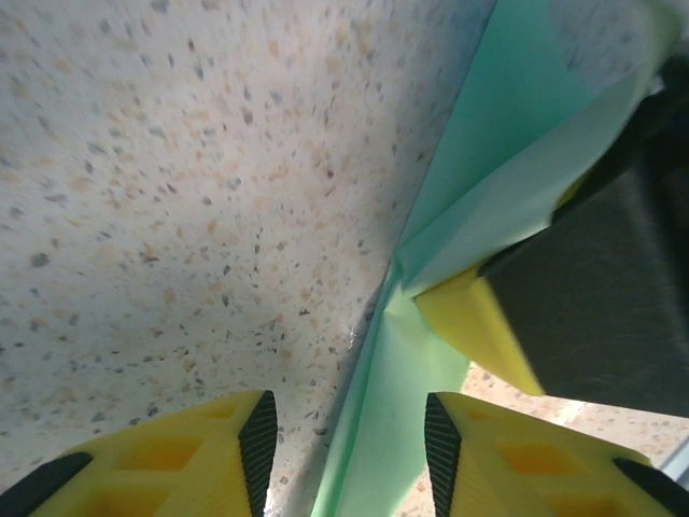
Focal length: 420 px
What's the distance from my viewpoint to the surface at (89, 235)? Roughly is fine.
About 10 cm from the camera.
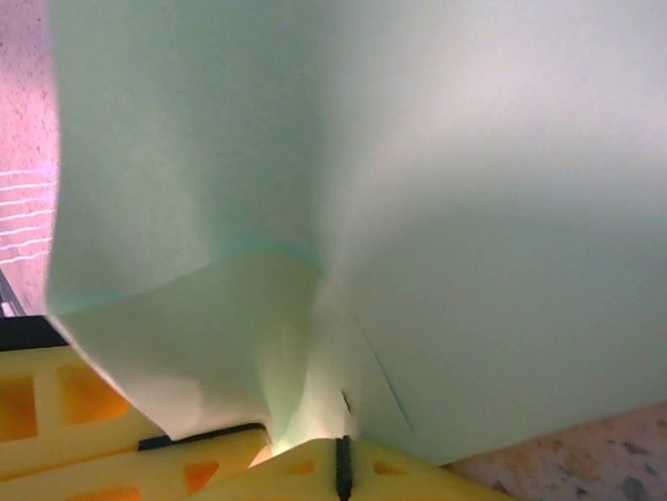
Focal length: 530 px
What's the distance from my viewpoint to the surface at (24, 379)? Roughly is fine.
About 8 cm from the camera.
